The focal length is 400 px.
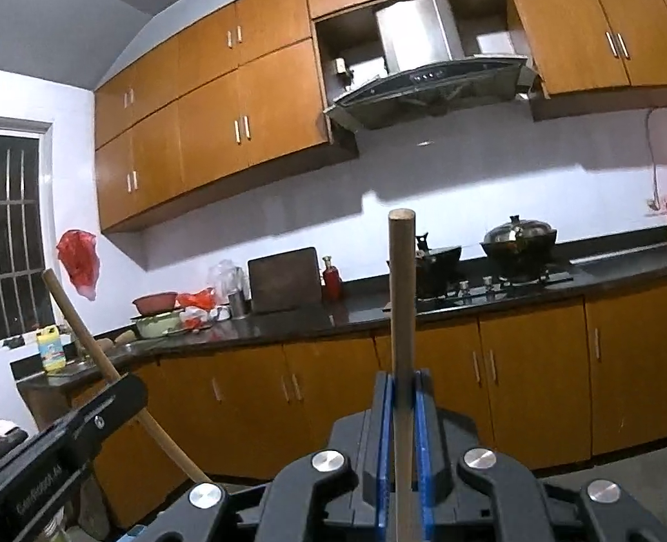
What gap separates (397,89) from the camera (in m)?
1.448

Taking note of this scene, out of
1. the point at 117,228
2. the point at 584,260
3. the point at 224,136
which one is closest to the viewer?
the point at 584,260

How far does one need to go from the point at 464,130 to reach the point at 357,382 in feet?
4.162

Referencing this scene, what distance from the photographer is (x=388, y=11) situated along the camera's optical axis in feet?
5.032

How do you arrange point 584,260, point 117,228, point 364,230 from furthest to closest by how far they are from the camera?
point 117,228, point 364,230, point 584,260

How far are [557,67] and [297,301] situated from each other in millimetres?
1666

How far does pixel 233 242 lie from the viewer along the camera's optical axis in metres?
2.299

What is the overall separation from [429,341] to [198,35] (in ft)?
6.471

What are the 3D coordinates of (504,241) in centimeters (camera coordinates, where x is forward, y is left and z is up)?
(142.8, -65.0, 11.7)

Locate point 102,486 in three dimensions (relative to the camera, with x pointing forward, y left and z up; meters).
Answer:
(1.329, 1.053, -0.894)

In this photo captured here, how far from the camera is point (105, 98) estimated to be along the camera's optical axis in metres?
2.171

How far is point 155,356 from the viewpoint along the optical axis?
73.15 inches

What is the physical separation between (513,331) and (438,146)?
3.312 ft

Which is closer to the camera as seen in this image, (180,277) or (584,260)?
(584,260)

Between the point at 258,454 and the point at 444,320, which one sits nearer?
the point at 444,320

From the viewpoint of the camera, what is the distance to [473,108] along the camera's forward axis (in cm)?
174.5

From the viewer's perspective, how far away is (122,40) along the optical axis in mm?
2039

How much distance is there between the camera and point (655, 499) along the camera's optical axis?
0.840 metres

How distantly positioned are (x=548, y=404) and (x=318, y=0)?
2.008 metres

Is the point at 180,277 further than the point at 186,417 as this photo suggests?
Yes

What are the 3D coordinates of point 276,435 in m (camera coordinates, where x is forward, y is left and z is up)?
(1.644, 0.272, -0.714)

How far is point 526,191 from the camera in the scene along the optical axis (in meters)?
1.688

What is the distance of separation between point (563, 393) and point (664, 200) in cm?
113.5
